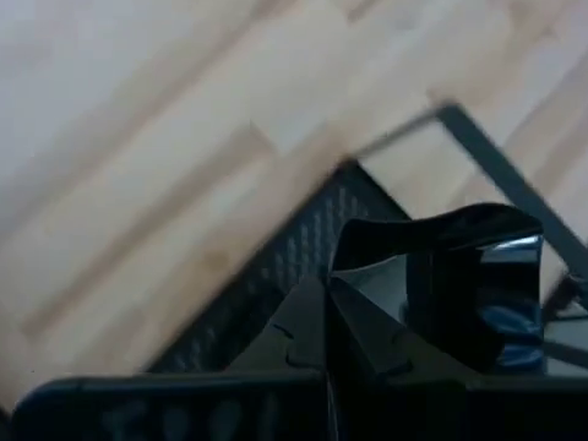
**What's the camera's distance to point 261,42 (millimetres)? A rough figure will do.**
336 mm

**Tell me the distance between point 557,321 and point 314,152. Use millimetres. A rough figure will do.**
293 mm

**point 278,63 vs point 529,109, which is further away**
point 529,109

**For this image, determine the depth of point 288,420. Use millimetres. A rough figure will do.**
36 mm

